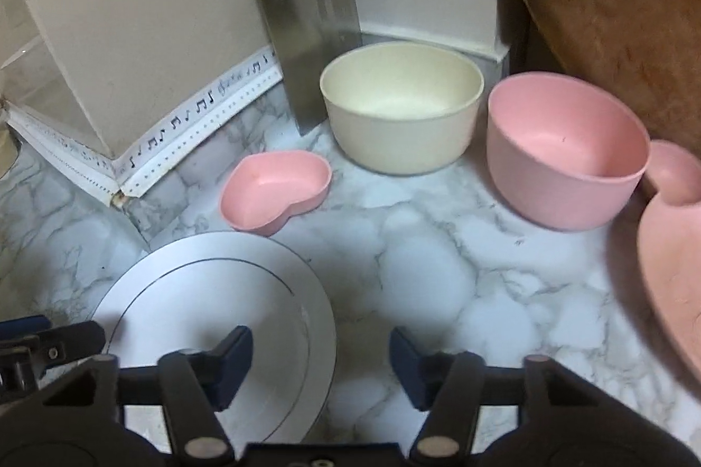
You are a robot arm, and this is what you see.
**Question:** Does the small pink heart-shaped dish at (274, 190) come in wider than 0.1 metres? Return a boolean.
**Answer:** false

**Question:** Tell me: right or left, which way does the pink bowl at (565, 153) have to move to be centred across the width of the photo?
**Answer:** left

**Question:** To get to the small pink heart-shaped dish at (274, 190) in this view, which way must the cream bowl at (401, 105) slide, left or right?
**Answer:** left

**Question:** Can you tell me if the pink bowl at (565, 153) is right or left of the cleaver at (301, 5) in this shot?
**Answer:** right

**Question:** In the picture, does the path from the cleaver at (301, 5) to the small pink heart-shaped dish at (274, 190) go down or up?
**Answer:** down

**Question:** For the white plate at (206, 285), the stationary target, which direction must the pink bowl at (565, 153) be moved horizontally in the image?
**Answer:** left

